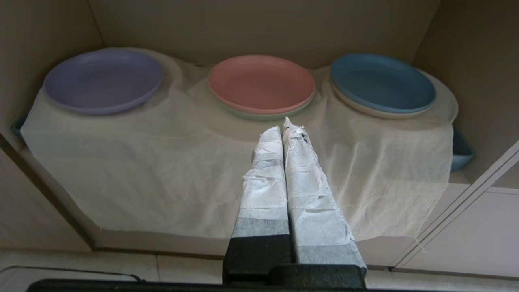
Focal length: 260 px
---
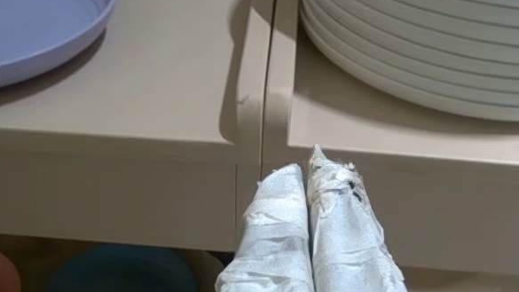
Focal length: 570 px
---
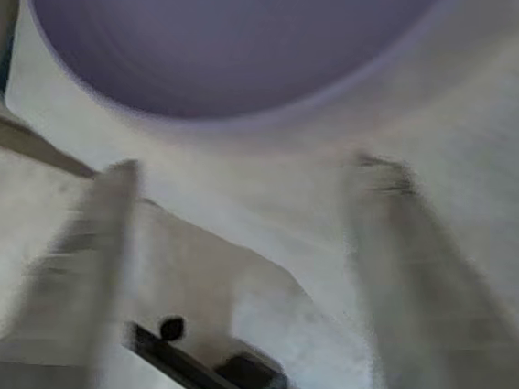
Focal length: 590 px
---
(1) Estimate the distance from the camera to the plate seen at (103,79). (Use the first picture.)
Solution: It's 50.0 cm away.
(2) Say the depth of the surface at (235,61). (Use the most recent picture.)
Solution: Roughly 23.2 cm.
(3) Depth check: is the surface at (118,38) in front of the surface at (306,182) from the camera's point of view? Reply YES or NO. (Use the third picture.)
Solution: NO
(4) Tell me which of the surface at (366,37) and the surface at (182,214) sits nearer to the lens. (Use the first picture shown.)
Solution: That's the surface at (182,214).
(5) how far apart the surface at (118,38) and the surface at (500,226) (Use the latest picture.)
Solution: approx 16.7 cm
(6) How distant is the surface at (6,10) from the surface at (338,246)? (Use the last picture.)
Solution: Straight line: 21.9 cm.
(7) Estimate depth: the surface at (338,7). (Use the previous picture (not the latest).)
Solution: Roughly 33.8 cm from the viewpoint.
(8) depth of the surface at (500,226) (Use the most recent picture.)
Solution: It's roughly 18.9 cm from the lens.
